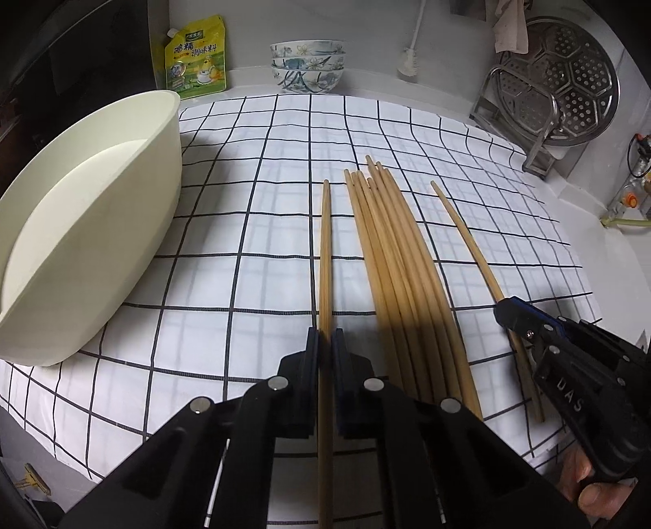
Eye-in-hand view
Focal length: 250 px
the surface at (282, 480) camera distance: 0.09 m
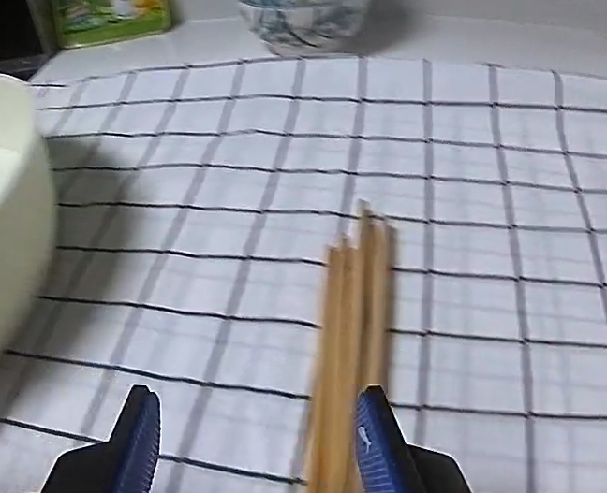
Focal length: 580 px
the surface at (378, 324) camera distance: 0.26 m
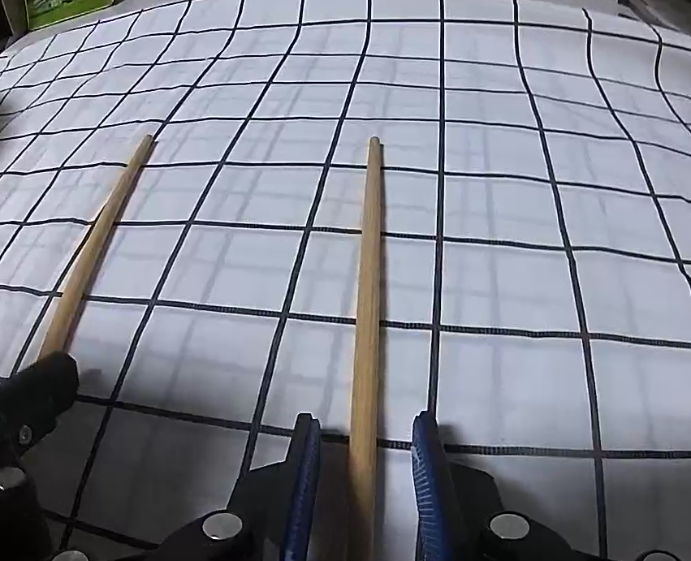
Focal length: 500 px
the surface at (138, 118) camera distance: 0.25 m
